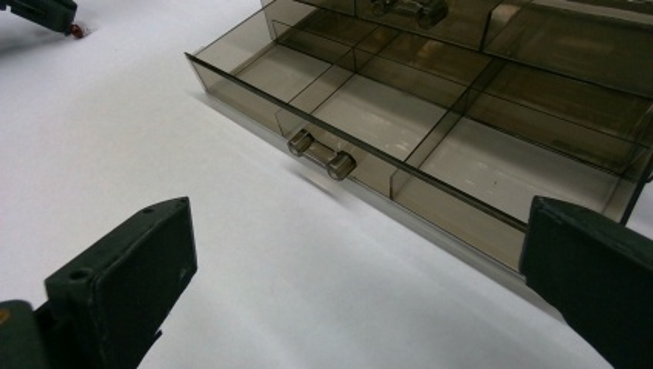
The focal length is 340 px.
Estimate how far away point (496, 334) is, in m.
0.114
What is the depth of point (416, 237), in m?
0.140
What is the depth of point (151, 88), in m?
0.237
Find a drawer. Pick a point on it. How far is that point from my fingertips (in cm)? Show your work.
Where the fingertips would meet: at (352, 203), depth ≈ 11.2 cm
Drawer: at (464, 131), depth ≈ 17.1 cm
Ahead = object depth - fingertip depth = 17.1 - 11.2 = 5.9 cm
Right of the fingertips ≈ 6.2 cm
Down from the fingertips ≈ -3.4 cm
Total distance = sqrt(ahead^2 + right^2 + down^2) = sqrt(5.9^2 + 6.2^2 + (-3.4)^2) = 9.2 cm
